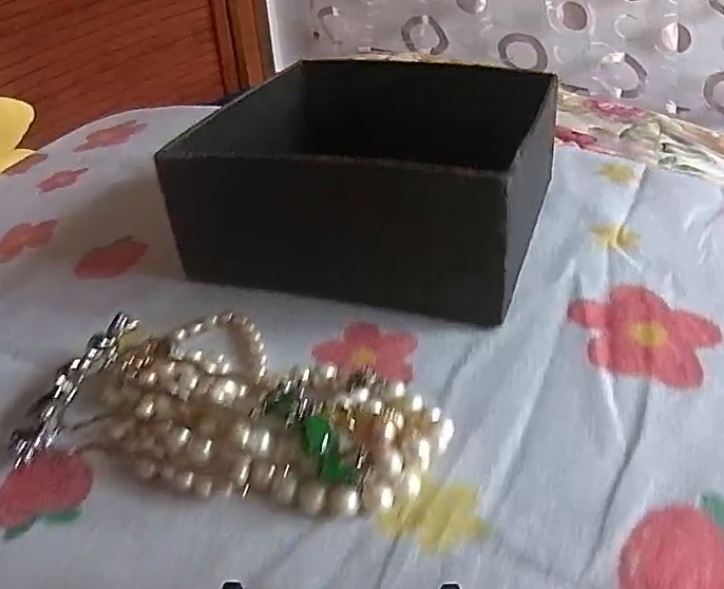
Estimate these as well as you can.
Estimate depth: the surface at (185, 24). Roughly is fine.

roughly 1.20 m

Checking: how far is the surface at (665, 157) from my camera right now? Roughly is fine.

roughly 1.05 m

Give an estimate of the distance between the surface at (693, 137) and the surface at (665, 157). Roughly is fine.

roughly 0.16 m

